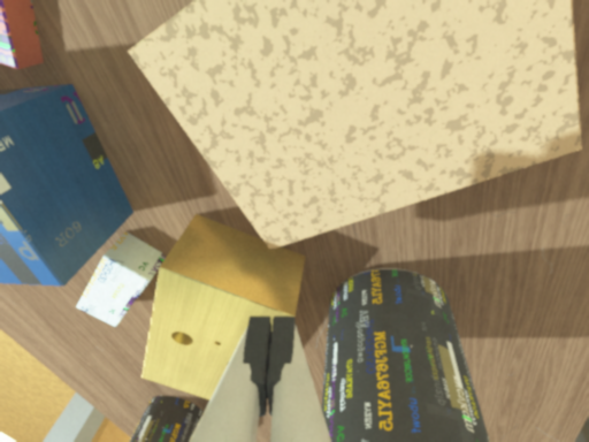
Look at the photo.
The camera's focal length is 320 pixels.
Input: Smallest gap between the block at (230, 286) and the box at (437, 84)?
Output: 0.4 inches
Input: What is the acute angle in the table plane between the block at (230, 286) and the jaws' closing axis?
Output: 69°
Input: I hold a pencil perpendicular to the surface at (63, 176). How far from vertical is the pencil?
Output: 90°
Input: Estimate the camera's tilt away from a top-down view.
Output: 38°
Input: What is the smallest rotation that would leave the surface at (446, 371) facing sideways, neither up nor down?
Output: 0°
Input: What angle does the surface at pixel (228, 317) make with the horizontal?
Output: 0°
